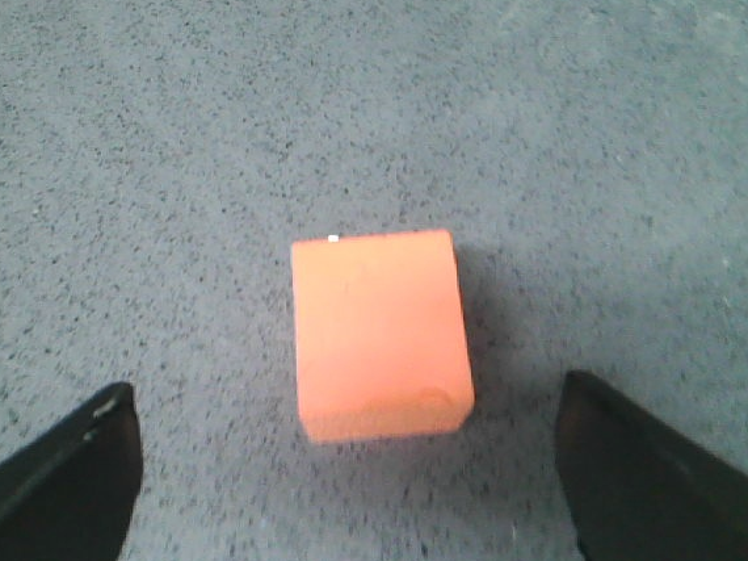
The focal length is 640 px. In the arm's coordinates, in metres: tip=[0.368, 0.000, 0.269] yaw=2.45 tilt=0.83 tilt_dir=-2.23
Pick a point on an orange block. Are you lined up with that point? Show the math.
Orange block: at (381, 339)
Spot straight below the gripper: (375, 508)
Error right in the picture ~ 0.005 m
Error up in the picture ~ 0.048 m
Picture right, in the arm's axes = (cos(yaw), sin(yaw)) = (cos(2.45), sin(2.45)) = (-0.770, 0.638)
Picture up, in the arm's axes = (-sin(yaw), cos(yaw)) = (-0.638, -0.770)
Move = error right * picture right + error up * picture up = 0.005 * (-0.770, 0.638) + 0.048 * (-0.638, -0.770) = (-0.034, -0.034) m
Target = tip + move = (0.368, 0.000) + (-0.034, -0.034) = (0.334, -0.034) m
Distance to move = sqrt((-0.034)**2 + (-0.034)**2) = 0.048 m
Lined up (within 0.02 m)? 0.048 >= 0.02, so no
